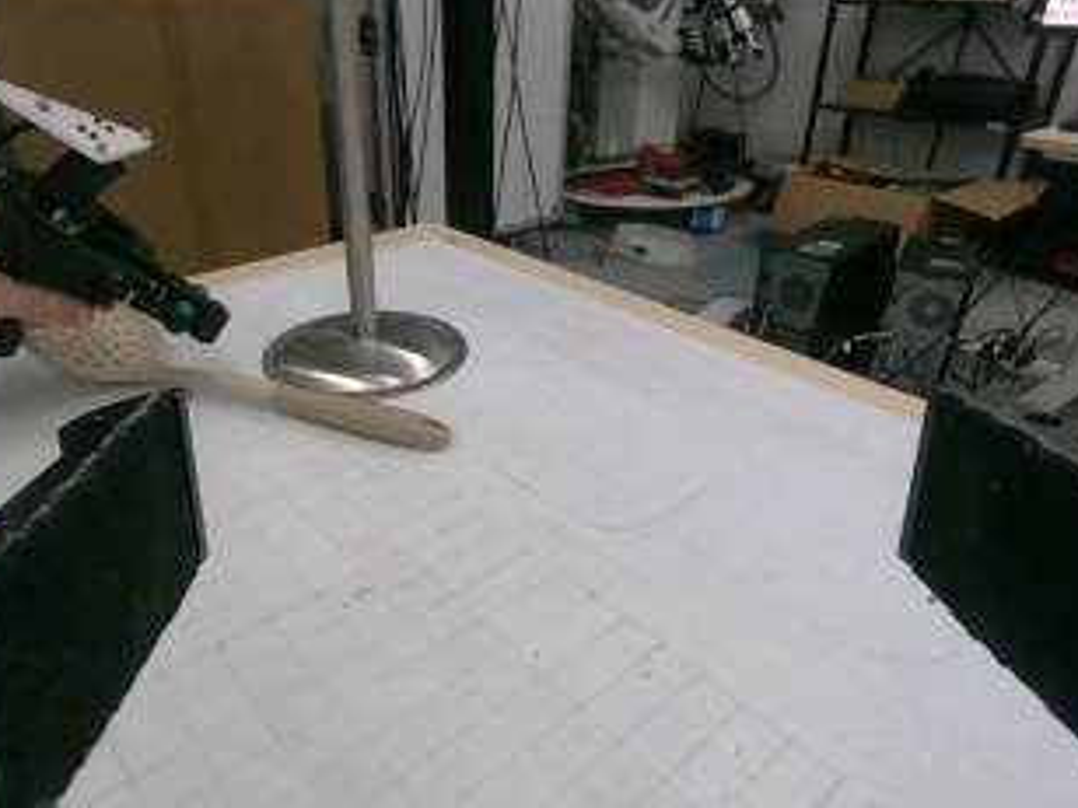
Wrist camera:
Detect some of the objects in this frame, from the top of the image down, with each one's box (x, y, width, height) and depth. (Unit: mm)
1. open cardboard box: [770, 157, 273, 95]; 2431 mm
2. black computer tower: [749, 217, 151, 157]; 1767 mm
3. black computer tower: [872, 234, 108, 161]; 1557 mm
4. beige slotted spoon: [24, 308, 428, 143]; 503 mm

